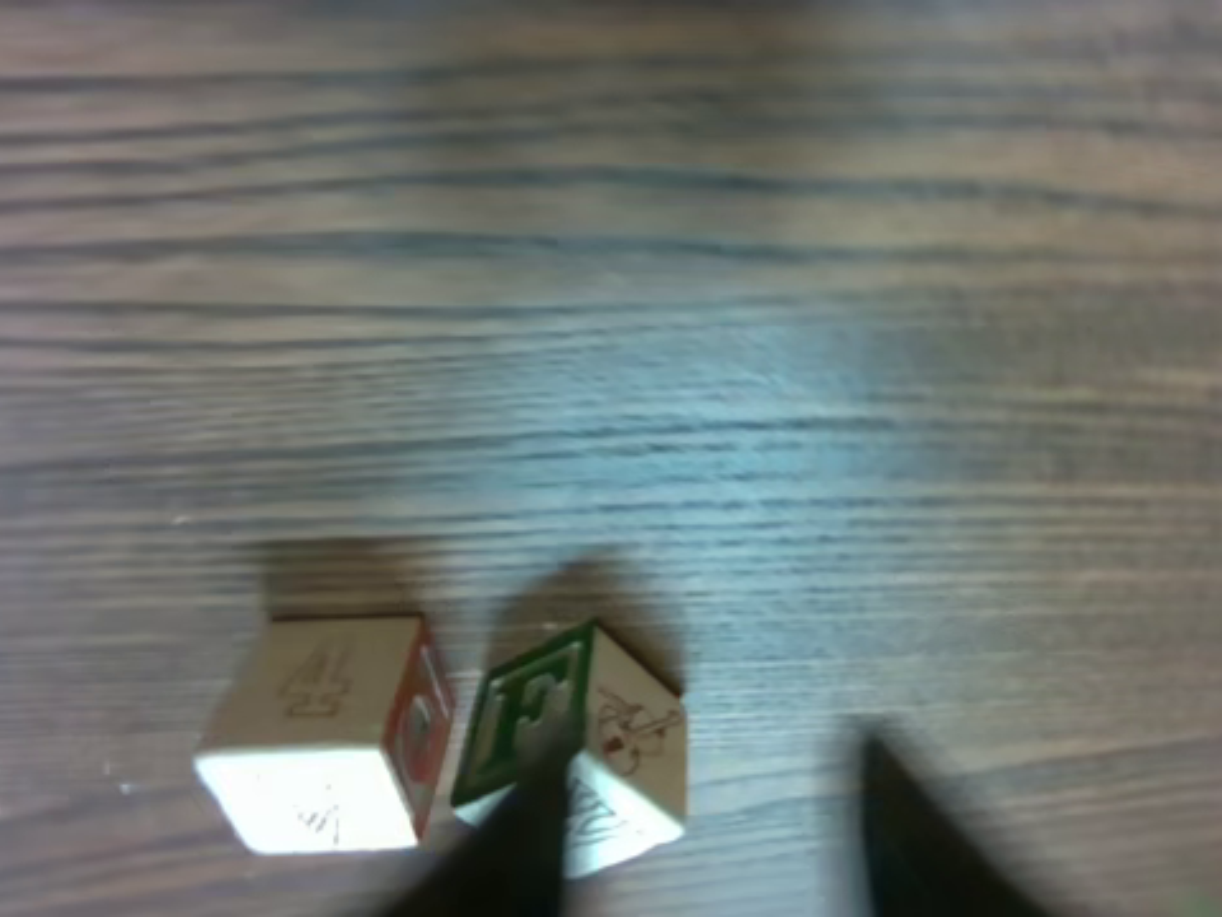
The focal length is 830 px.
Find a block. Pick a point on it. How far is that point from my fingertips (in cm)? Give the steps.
Where the fingertips would meet: at (711, 759), depth: about 9.5 cm
Block: at (327, 737), depth: about 13.2 cm
Ahead = object depth - fingertip depth = 13.2 - 9.5 = 3.7 cm
Right of the fingertips: about -6.2 cm
Down from the fingertips: about 1.1 cm
Distance = sqrt(ahead^2 + right^2 + down^2) = sqrt(3.7^2 + (-6.2)^2 + 1.1^2) = 7.3 cm
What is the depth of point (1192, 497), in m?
0.14
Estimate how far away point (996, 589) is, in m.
0.16
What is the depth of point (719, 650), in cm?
16.4
